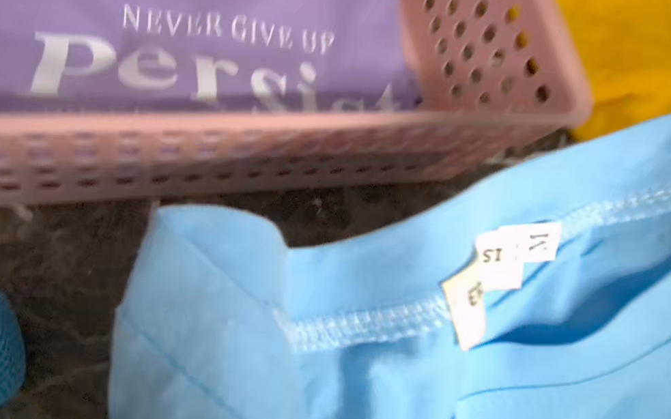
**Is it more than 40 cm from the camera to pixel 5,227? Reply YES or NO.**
NO.

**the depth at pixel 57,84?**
18.3 cm or so.

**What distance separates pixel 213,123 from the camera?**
15.3 cm, roughly.

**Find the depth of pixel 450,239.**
About 11.5 cm from the camera.

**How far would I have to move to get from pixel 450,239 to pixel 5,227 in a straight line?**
Looks like 18.0 cm.

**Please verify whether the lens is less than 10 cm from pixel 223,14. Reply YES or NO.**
NO.

